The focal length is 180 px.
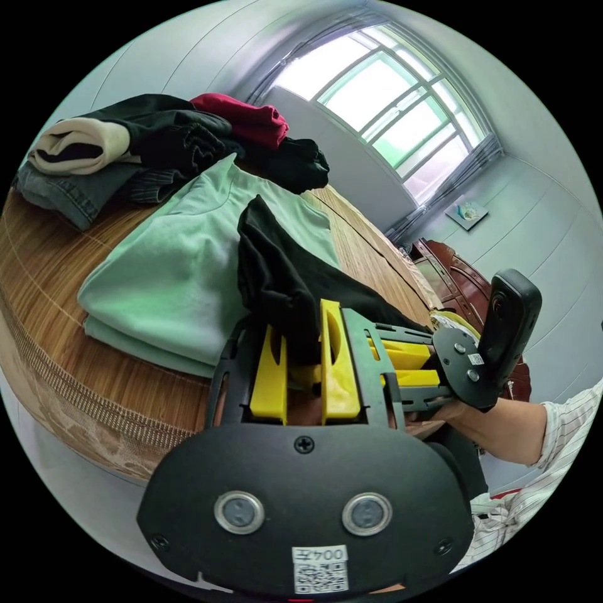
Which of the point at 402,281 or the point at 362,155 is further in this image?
the point at 362,155

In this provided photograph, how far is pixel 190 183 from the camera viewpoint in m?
0.23

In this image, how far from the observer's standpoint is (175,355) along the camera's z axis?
0.403 ft

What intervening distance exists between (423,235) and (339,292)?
3.72m

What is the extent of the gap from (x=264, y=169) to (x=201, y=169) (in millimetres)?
395

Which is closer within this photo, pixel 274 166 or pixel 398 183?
pixel 274 166

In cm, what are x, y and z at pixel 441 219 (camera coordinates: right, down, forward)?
(270.7, -171.3, 257.1)

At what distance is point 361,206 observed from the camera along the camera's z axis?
2810 mm

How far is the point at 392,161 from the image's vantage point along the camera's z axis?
222.6 cm

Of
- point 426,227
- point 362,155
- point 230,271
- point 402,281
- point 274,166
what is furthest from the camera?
point 426,227

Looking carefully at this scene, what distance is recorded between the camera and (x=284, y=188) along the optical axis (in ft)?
1.98

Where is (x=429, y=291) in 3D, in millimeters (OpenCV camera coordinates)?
(1717, -211, 2053)

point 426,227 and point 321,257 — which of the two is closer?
point 321,257

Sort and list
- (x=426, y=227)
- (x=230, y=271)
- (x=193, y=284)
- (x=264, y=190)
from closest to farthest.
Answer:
(x=193, y=284) < (x=230, y=271) < (x=264, y=190) < (x=426, y=227)

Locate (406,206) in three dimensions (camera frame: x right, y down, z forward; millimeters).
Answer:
(1996, -1936, 2756)

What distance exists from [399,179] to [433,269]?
1709mm

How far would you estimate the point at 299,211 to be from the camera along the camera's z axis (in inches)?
19.15

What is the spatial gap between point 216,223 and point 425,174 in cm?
398.2

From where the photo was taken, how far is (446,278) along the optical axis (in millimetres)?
2149

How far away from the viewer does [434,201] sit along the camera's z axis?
8.244ft

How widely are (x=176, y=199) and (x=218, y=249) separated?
12.8 cm

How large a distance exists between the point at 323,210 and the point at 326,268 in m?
0.57

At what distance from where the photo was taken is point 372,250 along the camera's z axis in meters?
0.97
